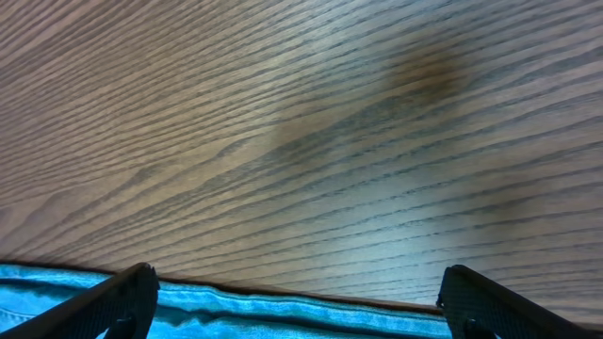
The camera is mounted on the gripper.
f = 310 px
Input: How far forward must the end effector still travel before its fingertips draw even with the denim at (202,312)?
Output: Estimated 9.2 centimeters.
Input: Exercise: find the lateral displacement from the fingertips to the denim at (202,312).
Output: Approximately 7.4 centimeters left.
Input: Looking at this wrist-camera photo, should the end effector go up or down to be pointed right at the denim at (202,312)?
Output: Needs to go down.
